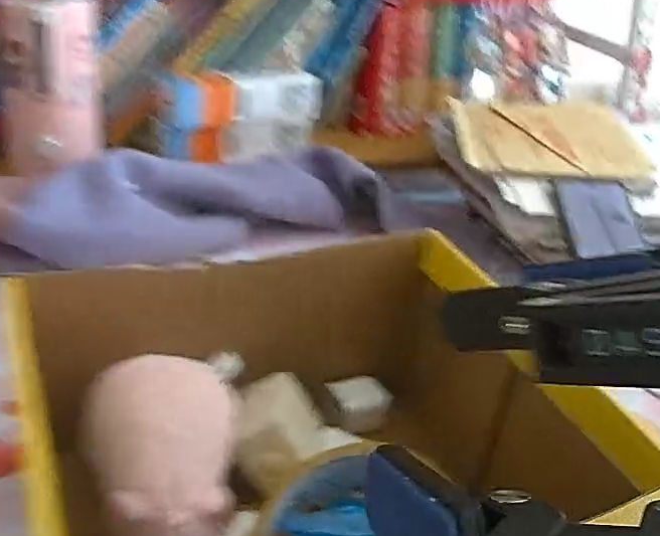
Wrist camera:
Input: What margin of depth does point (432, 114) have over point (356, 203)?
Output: Roughly 19.4 cm.
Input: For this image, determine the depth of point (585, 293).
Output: Roughly 16.8 cm.
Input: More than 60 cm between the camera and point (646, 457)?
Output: Nope.
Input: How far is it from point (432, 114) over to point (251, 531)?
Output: Roughly 64.6 cm.
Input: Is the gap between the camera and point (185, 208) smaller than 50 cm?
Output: Nope.
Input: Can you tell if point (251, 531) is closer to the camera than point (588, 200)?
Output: Yep.
